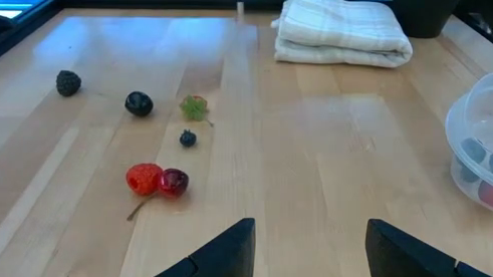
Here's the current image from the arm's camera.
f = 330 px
(1) When the dark berry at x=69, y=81 and the red cherry at x=174, y=178 are slid together sideways, which edge of the dark berry makes contact, left or right?
a. right
b. left
Solution: a.
(2) Dragging the mouse pointer from the dark berry to the red cherry at x=174, y=178 in this image, which way would it move, right or left?
a. left
b. right
Solution: b.
(3) If a marble started at the blackberry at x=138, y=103 and rolled straight toward the right edge of the photo, would it cross the photo's centre line?
a. yes
b. no
Solution: a.
